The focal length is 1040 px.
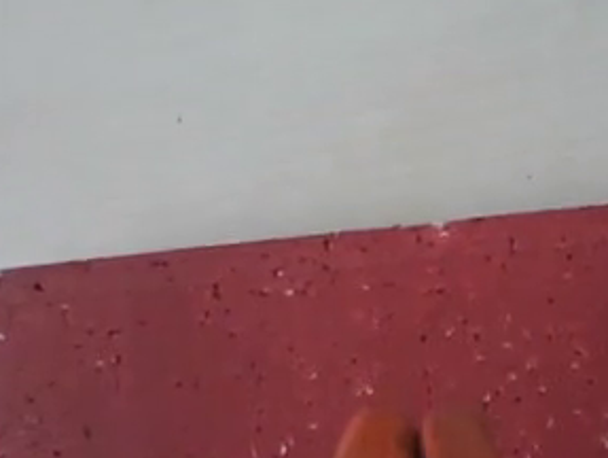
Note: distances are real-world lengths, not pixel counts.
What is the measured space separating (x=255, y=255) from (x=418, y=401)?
49 mm

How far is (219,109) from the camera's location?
0.974 ft

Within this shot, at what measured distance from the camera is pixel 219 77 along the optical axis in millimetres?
299

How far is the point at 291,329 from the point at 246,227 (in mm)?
60

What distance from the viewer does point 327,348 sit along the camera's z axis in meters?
0.23

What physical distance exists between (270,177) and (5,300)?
3.17 inches

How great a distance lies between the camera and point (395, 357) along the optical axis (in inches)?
9.11

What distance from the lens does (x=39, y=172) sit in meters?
0.30

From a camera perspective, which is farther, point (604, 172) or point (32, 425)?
point (604, 172)

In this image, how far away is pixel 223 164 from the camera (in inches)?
11.55

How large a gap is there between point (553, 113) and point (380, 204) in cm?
5.5

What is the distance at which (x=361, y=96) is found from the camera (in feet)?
0.96

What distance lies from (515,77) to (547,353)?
0.09 metres

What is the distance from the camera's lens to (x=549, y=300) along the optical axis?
0.23 meters

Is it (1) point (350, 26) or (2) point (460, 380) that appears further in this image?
(1) point (350, 26)

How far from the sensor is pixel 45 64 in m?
0.30

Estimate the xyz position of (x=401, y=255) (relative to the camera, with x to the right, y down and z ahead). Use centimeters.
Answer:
(2.2, 0.6, 23.5)

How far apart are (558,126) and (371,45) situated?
58mm

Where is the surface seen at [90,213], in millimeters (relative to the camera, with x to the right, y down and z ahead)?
(-58, -4, 294)

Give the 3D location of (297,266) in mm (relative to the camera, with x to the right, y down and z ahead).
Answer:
(-1, 8, 237)

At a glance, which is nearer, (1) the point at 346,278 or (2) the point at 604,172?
(1) the point at 346,278
